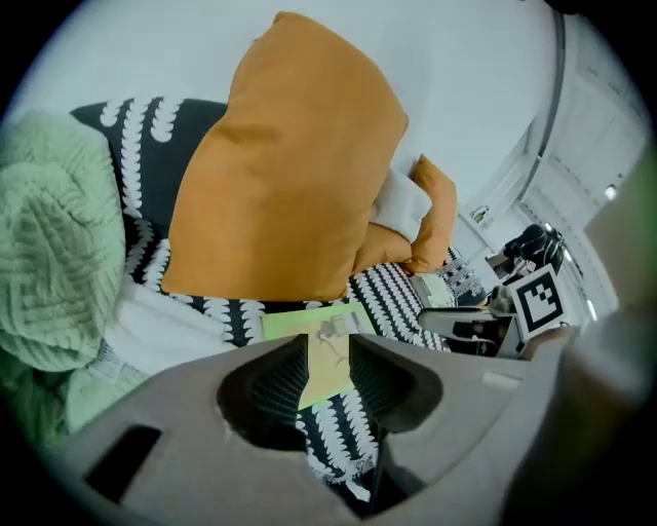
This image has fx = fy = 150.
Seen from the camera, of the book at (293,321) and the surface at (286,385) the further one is the book at (293,321).
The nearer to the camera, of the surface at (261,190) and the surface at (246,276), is the surface at (261,190).
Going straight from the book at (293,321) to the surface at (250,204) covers twenty-one centimetres.
